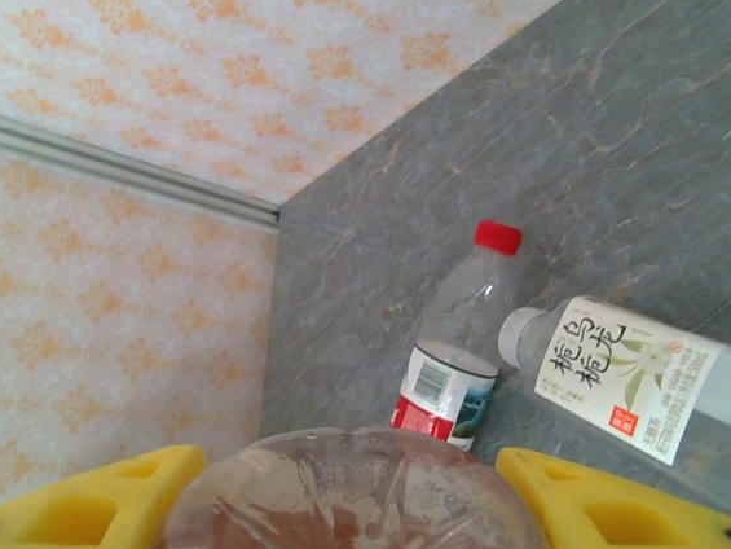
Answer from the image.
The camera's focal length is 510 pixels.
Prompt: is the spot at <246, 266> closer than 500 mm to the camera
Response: No

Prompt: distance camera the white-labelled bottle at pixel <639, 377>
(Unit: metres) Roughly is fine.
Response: 0.24 m

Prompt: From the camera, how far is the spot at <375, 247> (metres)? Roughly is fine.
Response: 0.55 m

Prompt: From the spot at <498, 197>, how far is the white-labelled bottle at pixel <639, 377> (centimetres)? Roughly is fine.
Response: 21 cm

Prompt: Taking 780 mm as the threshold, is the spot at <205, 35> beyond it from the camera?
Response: No

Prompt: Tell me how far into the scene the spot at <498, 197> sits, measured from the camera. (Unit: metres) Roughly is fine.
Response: 0.41 m

